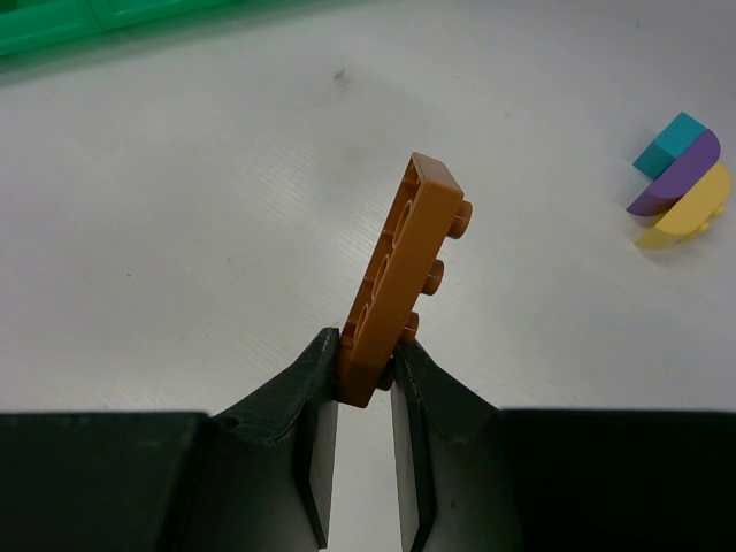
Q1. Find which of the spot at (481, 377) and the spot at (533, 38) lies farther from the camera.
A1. the spot at (533, 38)

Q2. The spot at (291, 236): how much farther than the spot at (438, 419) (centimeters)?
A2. 27.4 centimeters

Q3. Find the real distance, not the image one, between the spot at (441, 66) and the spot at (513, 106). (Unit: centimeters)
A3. 6.9 centimeters

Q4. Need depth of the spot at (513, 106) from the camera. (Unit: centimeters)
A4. 35.3 centimeters

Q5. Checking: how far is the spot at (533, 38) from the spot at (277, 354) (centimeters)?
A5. 32.3 centimeters

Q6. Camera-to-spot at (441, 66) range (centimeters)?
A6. 37.1 centimeters

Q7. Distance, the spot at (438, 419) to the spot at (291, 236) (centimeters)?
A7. 28.7 centimeters

